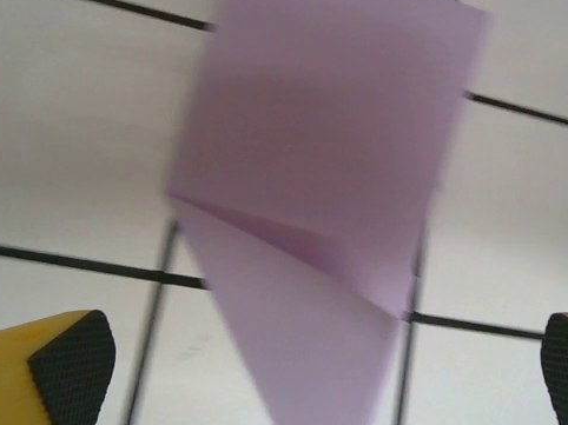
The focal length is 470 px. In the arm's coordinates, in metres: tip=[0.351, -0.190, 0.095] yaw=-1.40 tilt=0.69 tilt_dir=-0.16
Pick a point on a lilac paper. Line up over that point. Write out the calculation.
Lilac paper: pixel (321, 119)
Going straight down, the gripper lands at: (264, 295)
Gap right in the image ≈ 0.021 m
Gap up in the image ≈ 0.071 m
Image right, in the arm's axes = (cos(yaw), sin(yaw)) = (cos(-1.40), sin(-1.40)) = (0.170, -0.985)
Image up, in the arm's axes = (-sin(yaw), cos(yaw)) = (0.985, 0.170)
Move = gap right × image right + gap up × image up = 0.021 × (0.170, -0.985) + 0.071 × (0.985, 0.170) = (0.074, -0.009) m
New position = tip + move = (0.351, -0.190) + (0.074, -0.009) = (0.425, -0.199) m
Distance to move = √(0.074² + (-0.009)²) = 0.075 m
Lined up before the move (within 0.02 m)? 0.075 ≥ 0.02, so no
